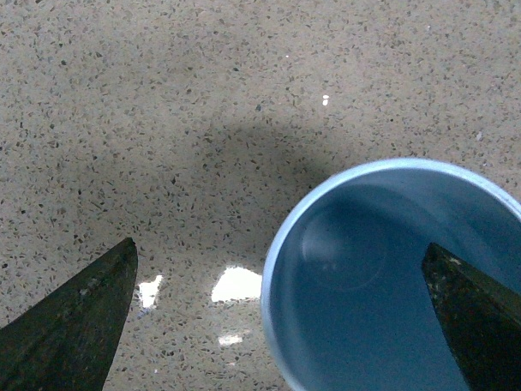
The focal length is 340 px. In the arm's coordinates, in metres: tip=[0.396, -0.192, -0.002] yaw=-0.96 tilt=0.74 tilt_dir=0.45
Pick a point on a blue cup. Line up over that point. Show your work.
Blue cup: at (375, 243)
Going straight down, the gripper lands at: (276, 262)
Error right in the picture ≈ 0.072 m
Error up in the picture ≈ 0.011 m
Picture right, in the arm's axes = (cos(yaw), sin(yaw)) = (cos(-0.96), sin(-0.96)) = (0.574, -0.819)
Picture up, in the arm's axes = (-sin(yaw), cos(yaw)) = (0.819, 0.574)
Move = error right * picture right + error up * picture up = 0.072 * (0.574, -0.819) + 0.011 * (0.819, 0.574) = (0.050, -0.053) m
Goal = tip + move = (0.396, -0.192) + (0.050, -0.053) = (0.446, -0.245) m
Length of the move = sqrt(0.050^2 + (-0.053)^2) = 0.073 m
Lined up before moving (within 0.02 m)? 0.073 >= 0.02, so no
